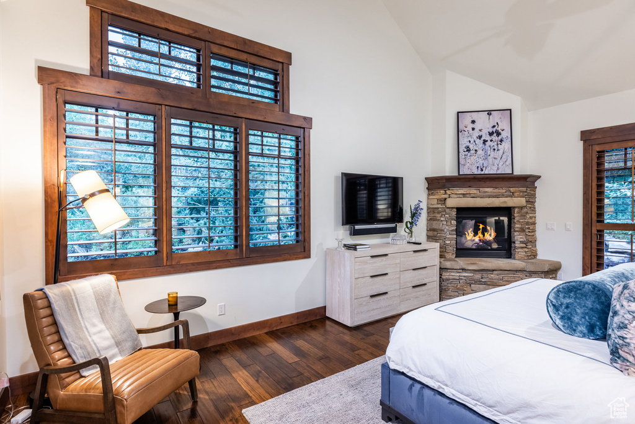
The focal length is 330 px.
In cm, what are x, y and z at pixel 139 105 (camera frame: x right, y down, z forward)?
(-145, -86, 271)

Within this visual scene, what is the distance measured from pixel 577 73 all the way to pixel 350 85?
2668mm

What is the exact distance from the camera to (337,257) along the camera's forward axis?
3.66 m

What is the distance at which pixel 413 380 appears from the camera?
1.79m

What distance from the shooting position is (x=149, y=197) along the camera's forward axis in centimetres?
277

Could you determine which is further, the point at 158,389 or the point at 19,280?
the point at 19,280

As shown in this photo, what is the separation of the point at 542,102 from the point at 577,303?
393cm

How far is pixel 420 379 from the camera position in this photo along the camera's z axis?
174 centimetres

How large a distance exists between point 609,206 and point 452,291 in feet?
6.89

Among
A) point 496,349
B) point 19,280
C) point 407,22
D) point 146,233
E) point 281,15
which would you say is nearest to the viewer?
point 496,349

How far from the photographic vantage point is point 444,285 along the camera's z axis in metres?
4.50

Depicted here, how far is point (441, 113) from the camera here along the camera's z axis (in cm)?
485

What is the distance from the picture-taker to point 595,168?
4109 mm

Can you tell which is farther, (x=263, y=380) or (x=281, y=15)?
(x=281, y=15)

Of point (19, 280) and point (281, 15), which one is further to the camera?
point (281, 15)

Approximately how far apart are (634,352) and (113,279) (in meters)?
2.72

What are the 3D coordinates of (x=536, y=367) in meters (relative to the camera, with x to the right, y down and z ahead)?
(0.88, 0.63, 1.35)

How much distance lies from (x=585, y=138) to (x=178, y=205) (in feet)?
15.8

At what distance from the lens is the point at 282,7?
3.48 m

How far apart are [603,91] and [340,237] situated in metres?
3.58

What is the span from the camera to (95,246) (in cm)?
255

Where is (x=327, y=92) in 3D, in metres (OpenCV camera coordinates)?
(0.11, -1.37, 3.82)

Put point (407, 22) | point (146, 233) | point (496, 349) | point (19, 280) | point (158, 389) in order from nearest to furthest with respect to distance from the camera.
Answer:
1. point (496, 349)
2. point (158, 389)
3. point (19, 280)
4. point (146, 233)
5. point (407, 22)
